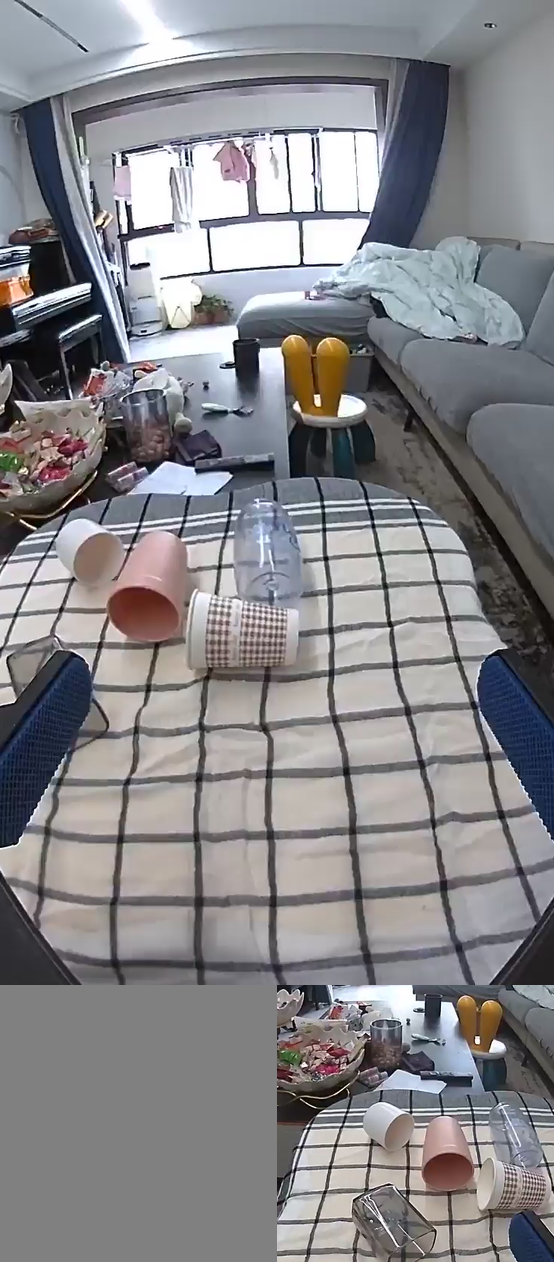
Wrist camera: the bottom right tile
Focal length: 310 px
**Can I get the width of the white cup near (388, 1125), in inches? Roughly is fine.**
3 in.

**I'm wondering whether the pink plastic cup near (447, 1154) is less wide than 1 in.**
No.

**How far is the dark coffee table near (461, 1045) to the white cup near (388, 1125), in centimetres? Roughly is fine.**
80 cm.

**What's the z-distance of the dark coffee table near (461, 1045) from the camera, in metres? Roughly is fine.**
1.14 m.

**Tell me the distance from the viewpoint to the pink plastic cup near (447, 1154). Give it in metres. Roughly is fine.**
0.44 m.

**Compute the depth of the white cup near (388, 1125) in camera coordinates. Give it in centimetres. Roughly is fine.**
47 cm.

